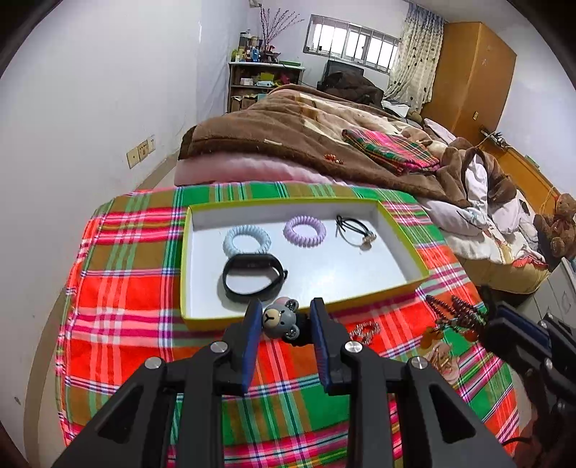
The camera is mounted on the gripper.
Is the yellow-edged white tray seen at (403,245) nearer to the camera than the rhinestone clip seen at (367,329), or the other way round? the rhinestone clip
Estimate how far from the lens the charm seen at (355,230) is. 30.8 cm
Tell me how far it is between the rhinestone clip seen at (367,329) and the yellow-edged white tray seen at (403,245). 13.8 cm
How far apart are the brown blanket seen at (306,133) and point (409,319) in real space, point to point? 56.4 cm
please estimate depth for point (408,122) 176.7 cm
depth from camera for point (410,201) 41.1 cm
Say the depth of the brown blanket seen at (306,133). 58.9 cm
